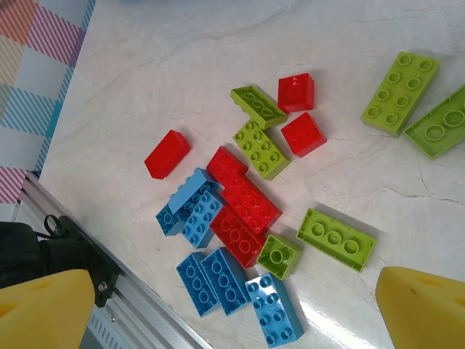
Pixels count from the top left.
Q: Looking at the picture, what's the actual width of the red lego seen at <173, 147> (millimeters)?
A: around 35 millimeters
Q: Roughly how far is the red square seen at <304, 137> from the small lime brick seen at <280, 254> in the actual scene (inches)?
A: around 4.6 inches
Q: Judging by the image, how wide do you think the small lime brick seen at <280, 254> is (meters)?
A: around 0.034 meters
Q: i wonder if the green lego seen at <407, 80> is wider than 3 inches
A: no
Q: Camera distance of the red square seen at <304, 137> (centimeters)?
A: around 27.8 centimeters
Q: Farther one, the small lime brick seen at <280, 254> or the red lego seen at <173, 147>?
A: the red lego
